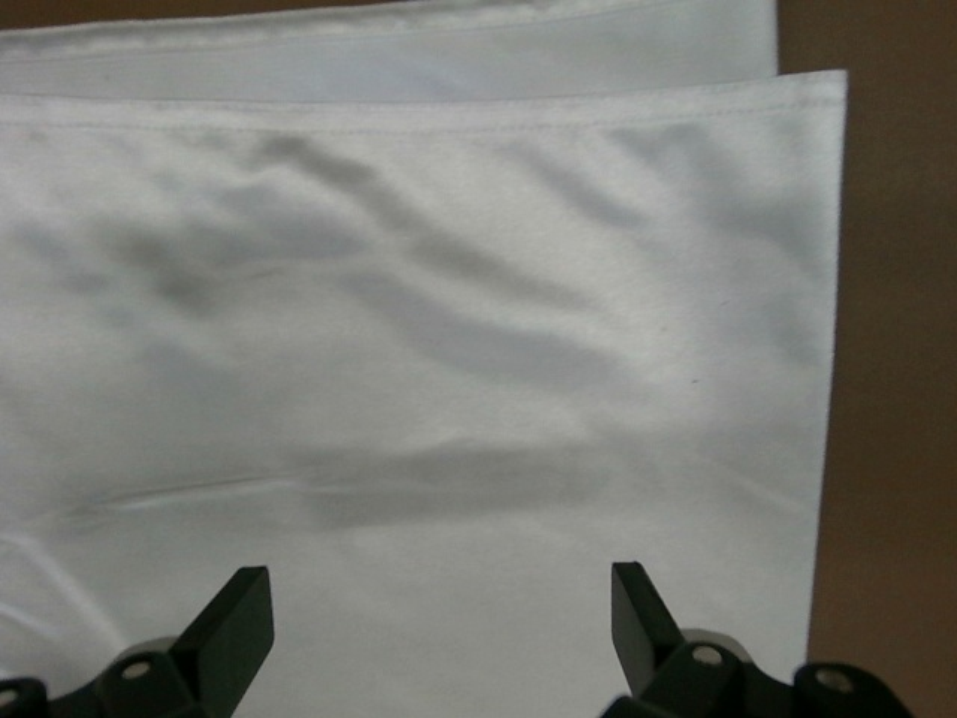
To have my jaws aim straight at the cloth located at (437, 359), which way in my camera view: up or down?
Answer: up
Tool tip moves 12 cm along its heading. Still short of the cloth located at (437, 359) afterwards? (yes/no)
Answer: no
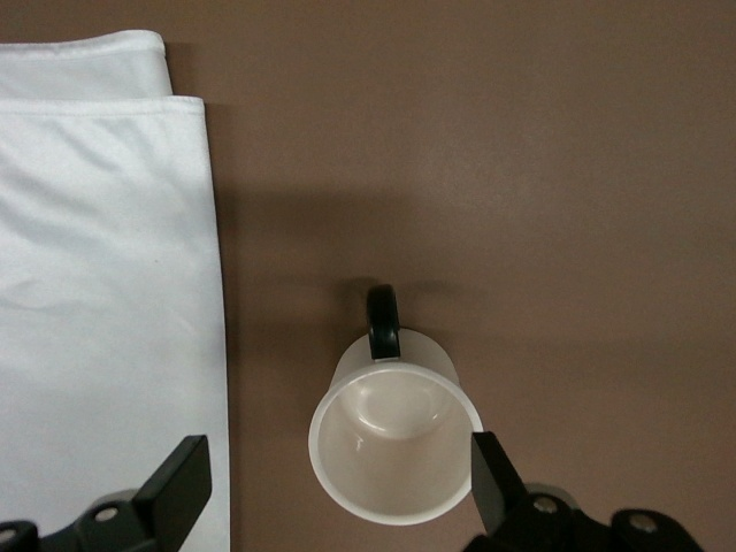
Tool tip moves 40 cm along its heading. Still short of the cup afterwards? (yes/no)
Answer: no
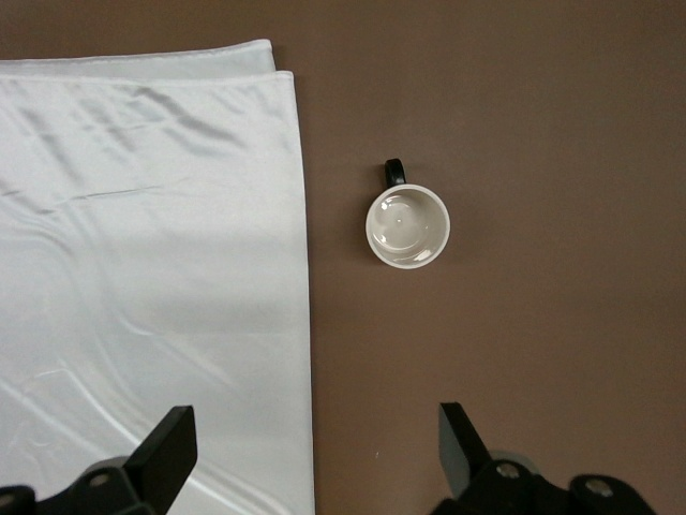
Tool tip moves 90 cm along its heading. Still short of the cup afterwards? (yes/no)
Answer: no
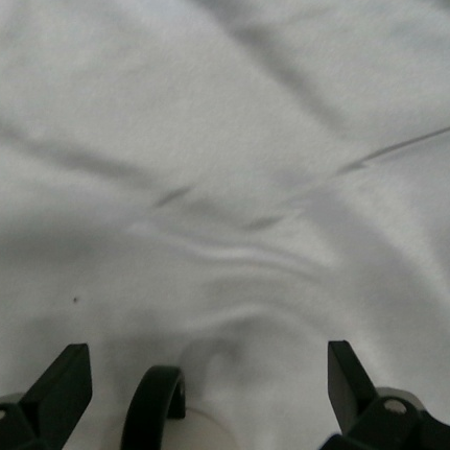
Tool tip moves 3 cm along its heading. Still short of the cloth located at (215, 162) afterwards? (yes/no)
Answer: yes
